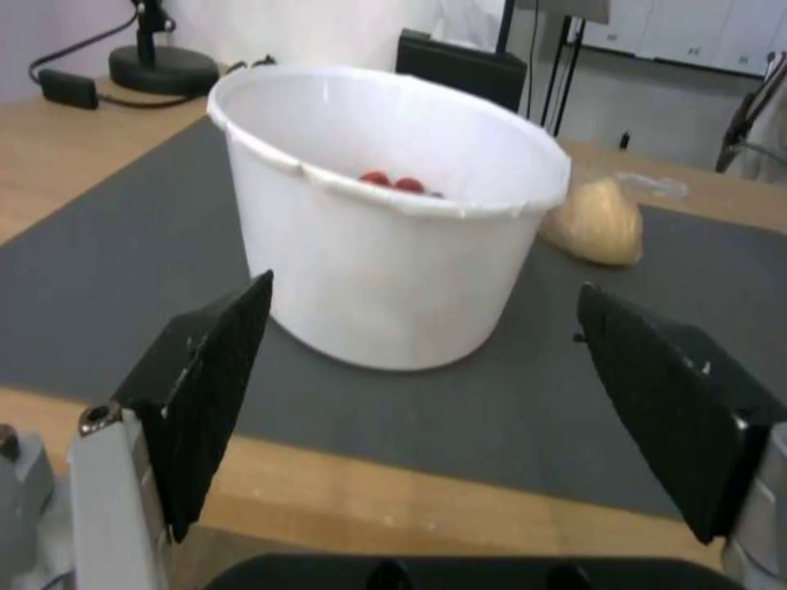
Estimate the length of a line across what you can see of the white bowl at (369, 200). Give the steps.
Actual span ~ 22.0 cm
Endpoints: (321, 351), (409, 77)
Span in the image = sqrt((409 - 321)**2 + (351 - 77)**2) = 288 px
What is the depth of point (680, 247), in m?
0.456
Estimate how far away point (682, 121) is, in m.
2.766
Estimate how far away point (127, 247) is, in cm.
28.6
